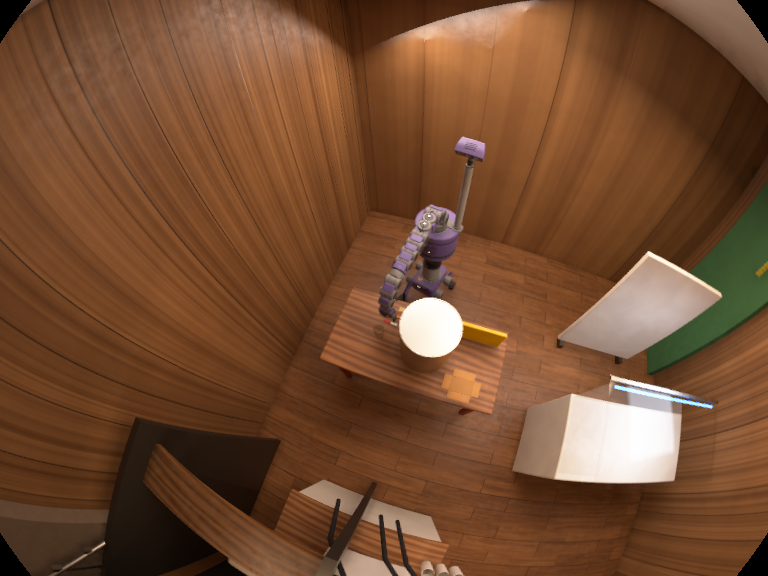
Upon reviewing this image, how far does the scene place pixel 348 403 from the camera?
2335 mm

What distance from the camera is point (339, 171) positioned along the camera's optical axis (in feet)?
7.93

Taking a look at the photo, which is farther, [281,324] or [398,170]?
[398,170]

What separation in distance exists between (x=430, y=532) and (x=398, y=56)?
11.995 feet

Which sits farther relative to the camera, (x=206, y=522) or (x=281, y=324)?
(x=281, y=324)

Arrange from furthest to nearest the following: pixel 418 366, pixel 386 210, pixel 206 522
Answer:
pixel 386 210 → pixel 418 366 → pixel 206 522

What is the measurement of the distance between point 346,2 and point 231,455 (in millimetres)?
3569

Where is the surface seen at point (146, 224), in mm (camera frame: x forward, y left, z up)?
(851, 1027, 274)

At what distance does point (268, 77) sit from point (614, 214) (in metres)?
3.26

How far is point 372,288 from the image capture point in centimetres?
294.6

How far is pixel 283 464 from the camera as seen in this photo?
6.678 feet

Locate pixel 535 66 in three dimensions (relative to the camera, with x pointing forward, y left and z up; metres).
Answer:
(1.391, -1.165, 1.704)

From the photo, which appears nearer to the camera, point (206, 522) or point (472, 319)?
point (206, 522)

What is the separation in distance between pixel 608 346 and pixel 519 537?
2.09 meters

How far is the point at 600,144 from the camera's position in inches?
64.46

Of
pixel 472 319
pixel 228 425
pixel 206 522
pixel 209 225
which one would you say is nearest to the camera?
pixel 206 522

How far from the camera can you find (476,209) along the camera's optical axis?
2906 millimetres

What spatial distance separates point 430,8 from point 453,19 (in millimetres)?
197

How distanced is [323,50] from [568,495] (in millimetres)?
4352

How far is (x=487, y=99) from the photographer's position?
181.6 cm

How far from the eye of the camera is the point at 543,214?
2.56 m

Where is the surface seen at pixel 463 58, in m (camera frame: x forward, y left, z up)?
(1.579, -0.631, 1.823)

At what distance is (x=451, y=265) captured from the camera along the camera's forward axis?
3.05 meters
